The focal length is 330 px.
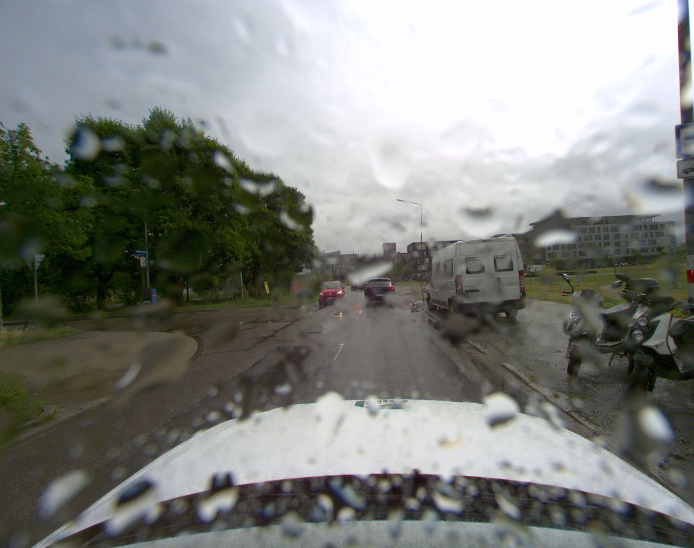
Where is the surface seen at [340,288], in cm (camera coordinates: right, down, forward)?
(-36, 100, 2240)

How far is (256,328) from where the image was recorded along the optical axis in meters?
11.4

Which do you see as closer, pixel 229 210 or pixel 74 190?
pixel 74 190

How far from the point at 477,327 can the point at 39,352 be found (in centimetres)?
1139

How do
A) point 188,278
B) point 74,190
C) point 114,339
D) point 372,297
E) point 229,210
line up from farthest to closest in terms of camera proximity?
point 188,278
point 229,210
point 372,297
point 74,190
point 114,339

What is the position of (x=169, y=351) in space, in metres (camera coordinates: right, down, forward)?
(-4.39, 1.92, 8.65)

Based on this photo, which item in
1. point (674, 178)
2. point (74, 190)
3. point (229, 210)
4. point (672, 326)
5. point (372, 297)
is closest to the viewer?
point (672, 326)

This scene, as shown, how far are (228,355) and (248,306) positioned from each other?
15.7 m

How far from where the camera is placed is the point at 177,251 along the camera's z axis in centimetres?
2358

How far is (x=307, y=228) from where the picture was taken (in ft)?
122

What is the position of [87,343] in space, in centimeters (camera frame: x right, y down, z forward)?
(-763, 205, 1046)

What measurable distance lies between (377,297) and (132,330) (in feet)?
35.8

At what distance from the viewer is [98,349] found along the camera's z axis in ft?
30.9

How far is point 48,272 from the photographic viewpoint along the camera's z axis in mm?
24550

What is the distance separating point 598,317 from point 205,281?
41272mm

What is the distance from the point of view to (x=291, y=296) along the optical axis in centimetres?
3343

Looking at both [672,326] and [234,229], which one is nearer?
[672,326]

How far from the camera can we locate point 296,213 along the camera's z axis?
112 ft

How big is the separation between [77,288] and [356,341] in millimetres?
35339

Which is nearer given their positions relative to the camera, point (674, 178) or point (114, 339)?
point (674, 178)

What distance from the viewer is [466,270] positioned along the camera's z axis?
30.2ft

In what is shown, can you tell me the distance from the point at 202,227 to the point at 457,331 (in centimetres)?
2191

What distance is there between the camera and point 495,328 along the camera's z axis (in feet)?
29.4
